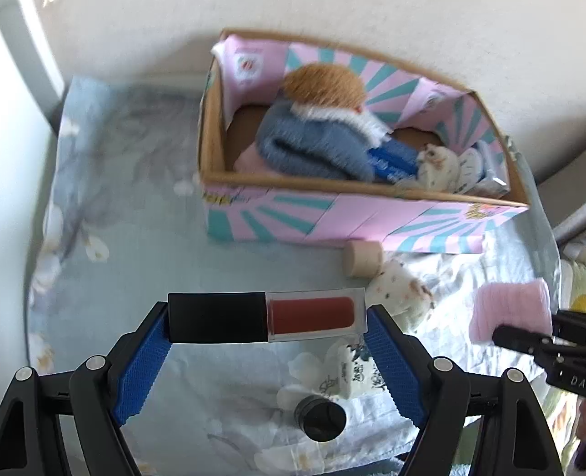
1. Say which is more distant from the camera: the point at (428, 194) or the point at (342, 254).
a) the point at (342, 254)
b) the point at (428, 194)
a) the point at (342, 254)
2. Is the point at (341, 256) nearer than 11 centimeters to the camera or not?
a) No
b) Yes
a) No
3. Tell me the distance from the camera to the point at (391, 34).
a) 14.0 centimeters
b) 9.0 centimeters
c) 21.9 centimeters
c) 21.9 centimeters
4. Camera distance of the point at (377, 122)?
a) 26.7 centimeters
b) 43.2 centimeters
a) 26.7 centimeters
